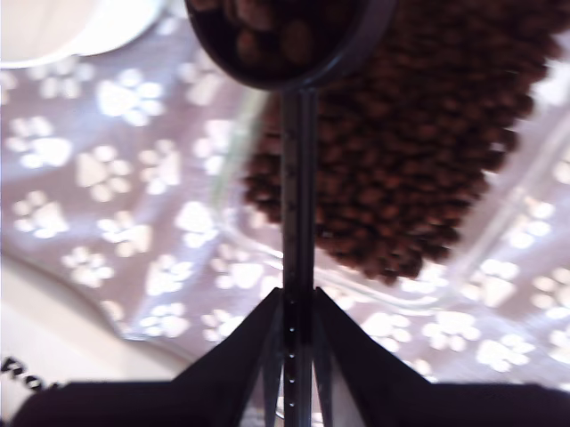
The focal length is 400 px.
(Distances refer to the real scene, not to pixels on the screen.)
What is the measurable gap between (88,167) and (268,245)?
11.4 cm

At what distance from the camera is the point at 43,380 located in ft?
0.94

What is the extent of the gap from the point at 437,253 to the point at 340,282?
0.08m

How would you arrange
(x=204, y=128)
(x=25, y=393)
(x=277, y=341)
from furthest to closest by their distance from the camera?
(x=25, y=393) > (x=204, y=128) > (x=277, y=341)

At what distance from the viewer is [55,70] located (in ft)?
0.69

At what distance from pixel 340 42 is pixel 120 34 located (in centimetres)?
15.7

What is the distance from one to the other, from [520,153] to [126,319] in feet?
0.84

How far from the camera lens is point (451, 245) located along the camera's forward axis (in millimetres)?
185

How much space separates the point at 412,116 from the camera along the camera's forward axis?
0.18m

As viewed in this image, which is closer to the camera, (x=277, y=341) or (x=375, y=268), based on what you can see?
(x=277, y=341)

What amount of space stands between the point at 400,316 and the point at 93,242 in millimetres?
200

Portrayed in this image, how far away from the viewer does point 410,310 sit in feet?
0.85

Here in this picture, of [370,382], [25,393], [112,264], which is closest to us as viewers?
[370,382]

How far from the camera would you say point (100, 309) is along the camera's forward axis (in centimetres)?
27.4

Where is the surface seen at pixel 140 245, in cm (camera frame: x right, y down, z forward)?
(-9.4, 1.8, 25.1)

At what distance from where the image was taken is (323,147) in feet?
0.57

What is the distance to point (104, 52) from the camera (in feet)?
0.68

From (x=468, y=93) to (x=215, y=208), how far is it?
0.454 ft

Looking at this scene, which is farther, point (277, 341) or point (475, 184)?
point (475, 184)

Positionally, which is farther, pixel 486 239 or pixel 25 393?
pixel 25 393

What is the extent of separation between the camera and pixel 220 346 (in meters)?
0.09

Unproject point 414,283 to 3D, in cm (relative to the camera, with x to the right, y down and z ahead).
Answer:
(7.6, 4.2, 24.9)

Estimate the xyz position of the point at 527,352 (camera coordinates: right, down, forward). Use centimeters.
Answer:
(15.4, 8.9, 26.3)
